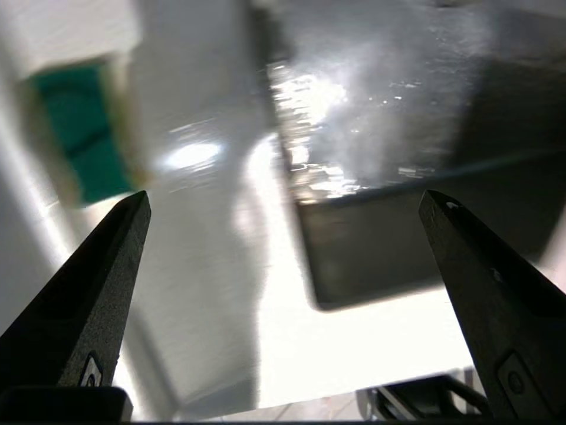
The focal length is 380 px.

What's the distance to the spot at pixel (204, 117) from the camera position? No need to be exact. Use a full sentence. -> The z-distance from the camera to the spot at pixel (204, 117) is 0.28 metres.
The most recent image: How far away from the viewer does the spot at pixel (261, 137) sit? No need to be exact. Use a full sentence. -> From the lens, the spot at pixel (261, 137) is about 0.29 metres away.
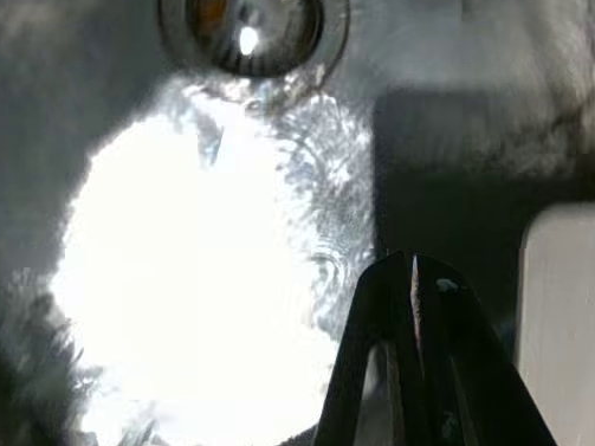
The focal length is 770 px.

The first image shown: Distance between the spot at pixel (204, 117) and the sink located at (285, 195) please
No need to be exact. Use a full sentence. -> The distance from the spot at pixel (204, 117) to the sink located at (285, 195) is 0.09 metres.
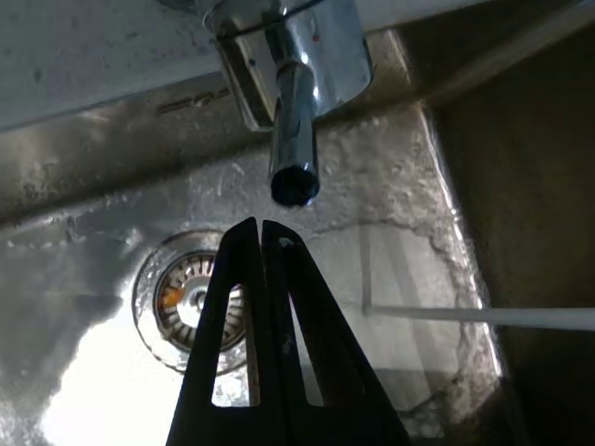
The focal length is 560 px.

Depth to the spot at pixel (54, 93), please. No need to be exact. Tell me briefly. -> The spot at pixel (54, 93) sits 0.20 metres from the camera.
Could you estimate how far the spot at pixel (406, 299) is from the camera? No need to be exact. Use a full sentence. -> From the viewpoint of this photo, the spot at pixel (406, 299) is 0.48 metres away.
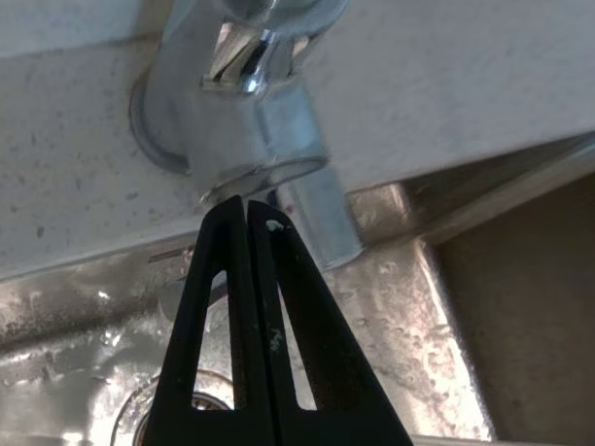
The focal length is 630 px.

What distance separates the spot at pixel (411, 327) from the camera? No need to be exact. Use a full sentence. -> Seen from the camera, the spot at pixel (411, 327) lies at a depth of 0.51 metres.
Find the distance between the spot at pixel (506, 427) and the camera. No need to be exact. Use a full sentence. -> The spot at pixel (506, 427) appears at a camera distance of 0.50 metres.
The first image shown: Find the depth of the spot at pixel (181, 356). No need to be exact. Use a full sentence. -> The distance between the lens and the spot at pixel (181, 356) is 0.35 metres.
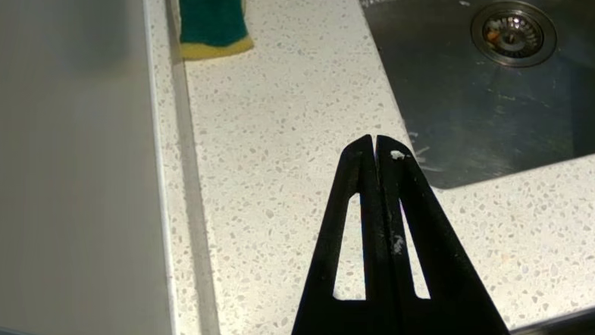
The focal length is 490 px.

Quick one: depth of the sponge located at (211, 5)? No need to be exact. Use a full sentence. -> From the lens, the sponge located at (211, 5) is about 0.41 metres away.
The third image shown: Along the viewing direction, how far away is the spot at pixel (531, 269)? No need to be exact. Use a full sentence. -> The spot at pixel (531, 269) lies at roughly 0.45 metres from the camera.
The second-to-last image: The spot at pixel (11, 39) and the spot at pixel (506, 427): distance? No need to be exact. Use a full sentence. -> The distance from the spot at pixel (11, 39) to the spot at pixel (506, 427) is 0.44 metres.
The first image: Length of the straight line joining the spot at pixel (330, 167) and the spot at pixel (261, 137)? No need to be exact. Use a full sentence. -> The vector from the spot at pixel (330, 167) to the spot at pixel (261, 137) has a length of 0.06 metres.
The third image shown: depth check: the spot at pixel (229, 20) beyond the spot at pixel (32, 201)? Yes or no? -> No
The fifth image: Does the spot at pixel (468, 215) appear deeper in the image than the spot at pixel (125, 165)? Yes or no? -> Yes
